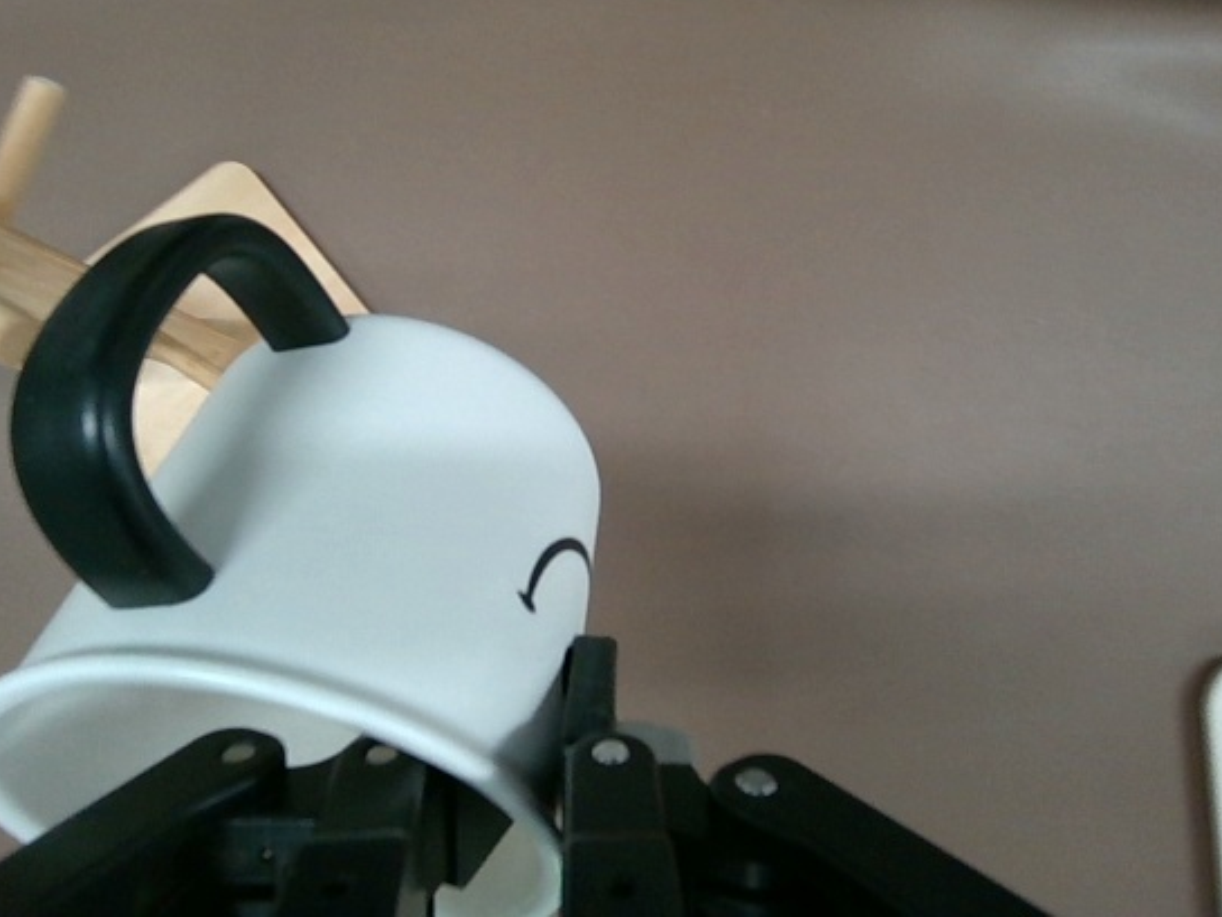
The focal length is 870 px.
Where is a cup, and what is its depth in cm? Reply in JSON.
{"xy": [355, 557], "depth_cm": 12.4}
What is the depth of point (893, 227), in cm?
52.9
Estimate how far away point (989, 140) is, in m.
0.542
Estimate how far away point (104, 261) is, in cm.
11.8
